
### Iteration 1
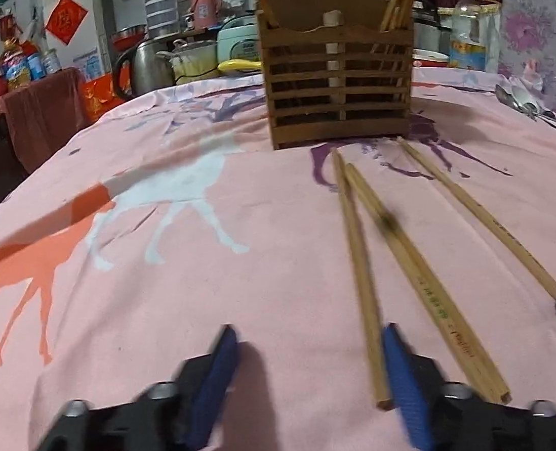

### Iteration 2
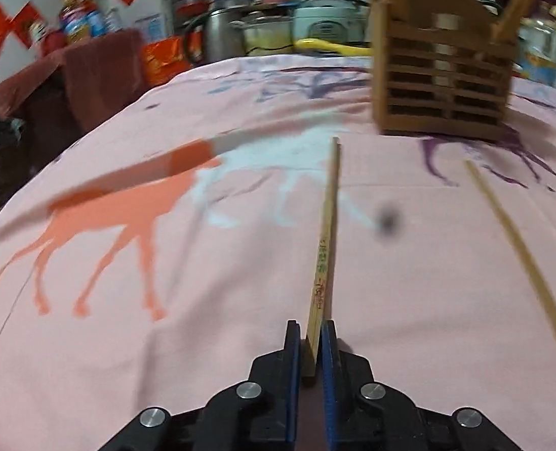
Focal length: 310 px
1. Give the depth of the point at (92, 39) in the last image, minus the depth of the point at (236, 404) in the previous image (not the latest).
1.191 m.
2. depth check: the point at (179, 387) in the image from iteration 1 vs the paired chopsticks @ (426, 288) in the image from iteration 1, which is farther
The paired chopsticks @ (426, 288) in the image from iteration 1.

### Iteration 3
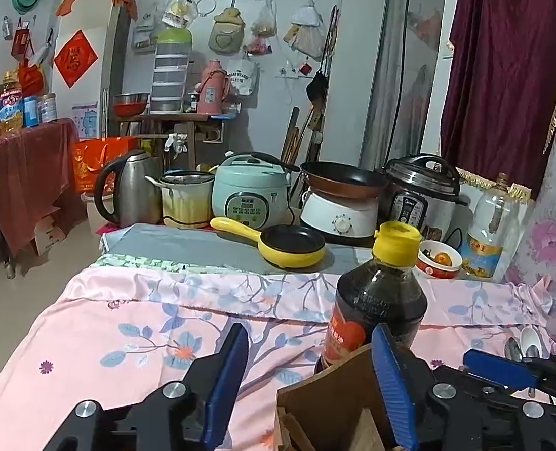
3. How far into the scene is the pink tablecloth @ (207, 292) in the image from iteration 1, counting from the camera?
0.152 m.
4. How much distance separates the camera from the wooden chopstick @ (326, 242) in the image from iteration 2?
0.170 m.
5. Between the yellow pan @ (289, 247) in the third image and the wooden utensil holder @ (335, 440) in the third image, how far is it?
0.480 m.
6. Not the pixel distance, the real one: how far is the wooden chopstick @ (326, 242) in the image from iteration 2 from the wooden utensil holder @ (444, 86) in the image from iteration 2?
0.213 m.
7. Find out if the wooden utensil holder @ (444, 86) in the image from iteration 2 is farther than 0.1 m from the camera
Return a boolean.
True
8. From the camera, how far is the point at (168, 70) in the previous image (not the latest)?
1.802 m.
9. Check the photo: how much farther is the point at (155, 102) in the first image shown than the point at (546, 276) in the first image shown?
0.467 m.
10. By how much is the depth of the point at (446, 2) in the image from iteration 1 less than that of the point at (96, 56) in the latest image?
0.958 m.
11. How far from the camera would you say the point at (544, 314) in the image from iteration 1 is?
0.107 m.
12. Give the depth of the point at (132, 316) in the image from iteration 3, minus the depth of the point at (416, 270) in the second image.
0.317 m.
